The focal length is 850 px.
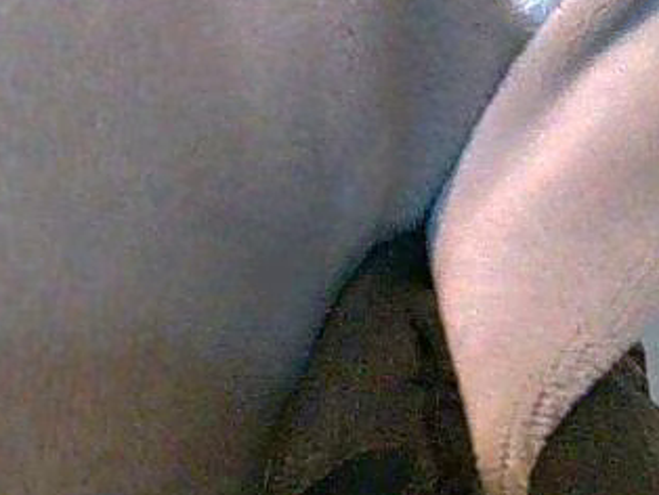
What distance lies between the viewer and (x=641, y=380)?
0.072m

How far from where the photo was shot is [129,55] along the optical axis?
64mm

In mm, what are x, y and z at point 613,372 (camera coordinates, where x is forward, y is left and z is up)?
(69, -23, -10)

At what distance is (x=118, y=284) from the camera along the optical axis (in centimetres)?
6.5

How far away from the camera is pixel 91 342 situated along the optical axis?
6.5 cm

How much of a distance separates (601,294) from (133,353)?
0.037 metres

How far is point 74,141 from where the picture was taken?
2.45 inches

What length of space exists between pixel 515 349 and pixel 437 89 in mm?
26

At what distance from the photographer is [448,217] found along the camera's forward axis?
7.6cm

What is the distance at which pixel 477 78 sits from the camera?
7.9 centimetres

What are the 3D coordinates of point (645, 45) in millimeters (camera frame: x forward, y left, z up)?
(71, -27, 17)

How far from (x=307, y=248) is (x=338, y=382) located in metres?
0.014

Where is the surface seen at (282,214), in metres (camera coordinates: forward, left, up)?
(0.074, 0.004, 0.003)

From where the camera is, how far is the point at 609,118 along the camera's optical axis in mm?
70

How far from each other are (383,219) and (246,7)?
24 mm

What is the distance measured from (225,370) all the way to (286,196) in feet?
0.051

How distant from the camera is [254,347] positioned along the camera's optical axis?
0.074 m
